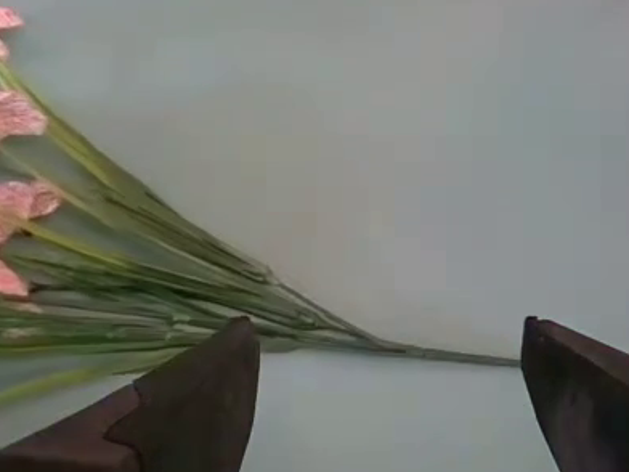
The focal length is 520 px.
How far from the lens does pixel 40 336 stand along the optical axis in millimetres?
192

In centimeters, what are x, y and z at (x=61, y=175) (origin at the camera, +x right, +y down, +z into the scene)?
(-9.9, -2.4, 21.1)

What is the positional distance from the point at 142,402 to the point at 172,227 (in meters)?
0.157

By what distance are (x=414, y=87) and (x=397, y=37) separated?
0.031 meters

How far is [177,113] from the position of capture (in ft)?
0.785

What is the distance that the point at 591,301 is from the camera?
0.293 meters

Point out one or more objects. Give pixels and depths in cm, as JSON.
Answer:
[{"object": "thin stem", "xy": [376, 347], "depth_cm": 24.1}]

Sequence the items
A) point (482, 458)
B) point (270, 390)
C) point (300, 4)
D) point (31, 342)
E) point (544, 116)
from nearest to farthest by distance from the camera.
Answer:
point (31, 342)
point (270, 390)
point (482, 458)
point (300, 4)
point (544, 116)

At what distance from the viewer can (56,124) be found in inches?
8.54

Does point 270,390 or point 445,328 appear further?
point 445,328

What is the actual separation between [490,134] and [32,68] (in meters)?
0.232

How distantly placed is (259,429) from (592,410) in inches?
6.39

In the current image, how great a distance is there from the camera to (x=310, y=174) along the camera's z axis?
0.831 ft

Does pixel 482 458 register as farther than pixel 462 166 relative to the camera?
No

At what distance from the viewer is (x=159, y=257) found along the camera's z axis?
21.5 cm

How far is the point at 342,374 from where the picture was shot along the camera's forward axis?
23.3cm

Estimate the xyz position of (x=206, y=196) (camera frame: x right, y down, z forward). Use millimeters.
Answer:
(-47, -17, 234)

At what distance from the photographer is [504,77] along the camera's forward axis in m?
0.314
